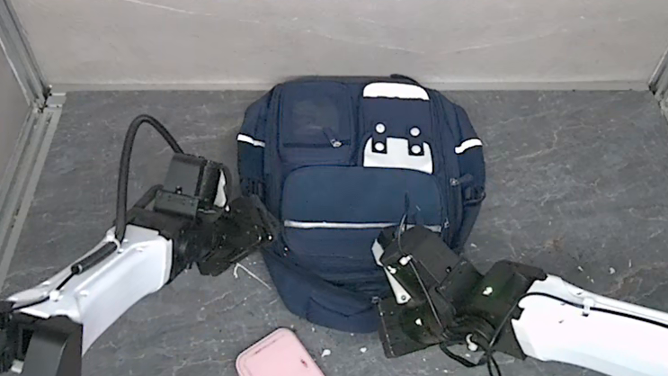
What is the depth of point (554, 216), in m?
1.058
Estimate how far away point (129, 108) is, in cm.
121.1
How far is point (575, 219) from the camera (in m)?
1.056
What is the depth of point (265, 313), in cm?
94.4
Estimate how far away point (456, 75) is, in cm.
125.4
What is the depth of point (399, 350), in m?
0.747
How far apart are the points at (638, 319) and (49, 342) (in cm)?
44.7
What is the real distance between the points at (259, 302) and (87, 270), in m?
0.440
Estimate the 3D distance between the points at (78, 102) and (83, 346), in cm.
82.3
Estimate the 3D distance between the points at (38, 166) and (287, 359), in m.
0.579
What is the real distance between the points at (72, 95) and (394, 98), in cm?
61.0
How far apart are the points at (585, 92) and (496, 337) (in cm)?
76.8
